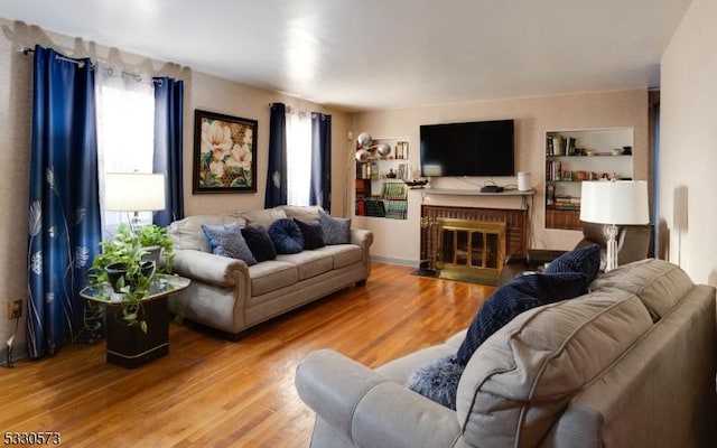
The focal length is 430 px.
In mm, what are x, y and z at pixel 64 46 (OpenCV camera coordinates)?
(-2221, -1341, 3223)

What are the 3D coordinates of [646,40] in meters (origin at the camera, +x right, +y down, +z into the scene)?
(2.18, -1.38, 3.22)

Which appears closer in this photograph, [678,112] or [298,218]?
[678,112]

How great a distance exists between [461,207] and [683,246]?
10.6ft

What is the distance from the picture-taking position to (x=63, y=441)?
2066 millimetres

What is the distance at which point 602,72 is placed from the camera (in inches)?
162

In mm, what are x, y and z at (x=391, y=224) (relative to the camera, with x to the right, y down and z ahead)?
(506, 9, 6531)

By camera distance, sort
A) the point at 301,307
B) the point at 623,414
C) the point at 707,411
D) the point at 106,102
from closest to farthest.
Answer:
the point at 623,414
the point at 707,411
the point at 106,102
the point at 301,307

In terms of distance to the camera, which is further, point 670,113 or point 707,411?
point 670,113

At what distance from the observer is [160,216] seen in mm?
3924

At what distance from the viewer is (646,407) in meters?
1.07

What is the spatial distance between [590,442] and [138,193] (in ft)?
10.1

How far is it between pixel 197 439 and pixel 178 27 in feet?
8.78

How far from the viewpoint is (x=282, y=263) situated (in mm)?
3885

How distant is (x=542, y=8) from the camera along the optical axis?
2.63 meters

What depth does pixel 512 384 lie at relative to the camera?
92 cm

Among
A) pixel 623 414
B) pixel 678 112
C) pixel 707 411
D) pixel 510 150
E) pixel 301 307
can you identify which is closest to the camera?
pixel 623 414

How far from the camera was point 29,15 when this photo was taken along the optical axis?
2840mm

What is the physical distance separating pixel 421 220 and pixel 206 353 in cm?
378

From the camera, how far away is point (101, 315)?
3.32 m

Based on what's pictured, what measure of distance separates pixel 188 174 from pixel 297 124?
1.77m

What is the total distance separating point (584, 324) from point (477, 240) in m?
4.83

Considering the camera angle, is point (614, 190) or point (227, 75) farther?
point (227, 75)
